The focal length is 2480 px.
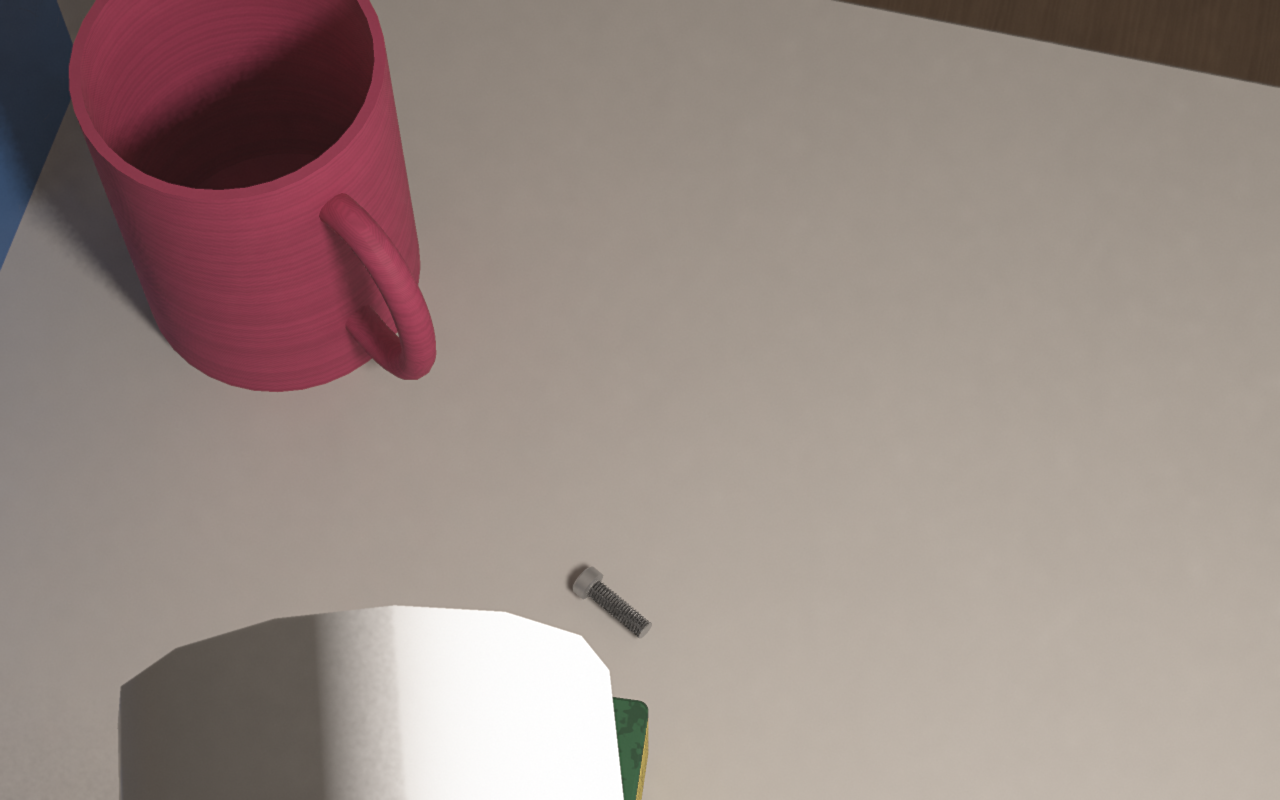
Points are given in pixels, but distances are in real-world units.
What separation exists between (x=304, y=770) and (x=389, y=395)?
1.472 ft

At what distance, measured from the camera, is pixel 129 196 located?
662 mm

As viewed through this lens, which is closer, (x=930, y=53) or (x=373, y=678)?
(x=373, y=678)

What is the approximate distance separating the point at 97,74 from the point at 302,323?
0.09 metres

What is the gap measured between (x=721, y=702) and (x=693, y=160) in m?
0.18

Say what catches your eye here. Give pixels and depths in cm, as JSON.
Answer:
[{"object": "mug", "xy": [245, 124], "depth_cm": 76.3}]

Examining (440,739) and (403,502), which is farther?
(403,502)

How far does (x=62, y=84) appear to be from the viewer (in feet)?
2.58

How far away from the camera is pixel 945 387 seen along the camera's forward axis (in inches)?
29.54

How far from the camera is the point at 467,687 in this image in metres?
0.31

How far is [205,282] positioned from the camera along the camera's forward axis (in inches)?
27.18

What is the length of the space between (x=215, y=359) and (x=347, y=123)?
0.271ft

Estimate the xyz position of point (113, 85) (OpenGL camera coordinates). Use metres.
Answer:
(-0.148, 0.088, -0.697)

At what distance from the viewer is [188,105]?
74.1 centimetres

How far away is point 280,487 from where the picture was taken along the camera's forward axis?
73.6 cm

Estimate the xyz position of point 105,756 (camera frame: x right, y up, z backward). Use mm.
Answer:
(-151, -101, -701)

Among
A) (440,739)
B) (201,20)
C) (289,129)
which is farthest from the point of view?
(289,129)

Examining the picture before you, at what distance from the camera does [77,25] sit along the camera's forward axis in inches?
31.80
